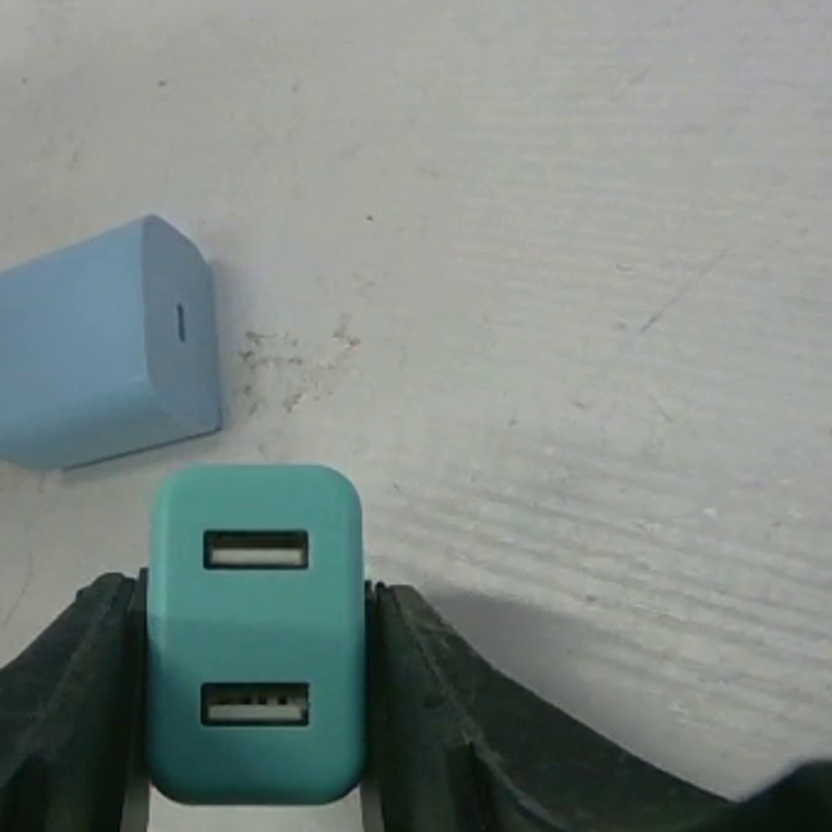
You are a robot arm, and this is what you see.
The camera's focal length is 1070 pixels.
Operator: To bring the light blue plug located at (91, 316) to the teal plug located at (258, 732), is the motion to the right or to the left in the image?
Robot: right
Operator: Assuming the light blue plug located at (91, 316) stays put, should the teal plug located at (258, 732) be carried down or up in the picture to reach it?
Robot: up
Operator: Given a 1.7 inches finger opening, is the teal plug located at (258, 732) narrow enough?
Robot: yes
Operator: Look at the teal plug located at (258, 732). Is the light blue plug located at (91, 316) closer to the camera than that, or farther?
Robot: farther
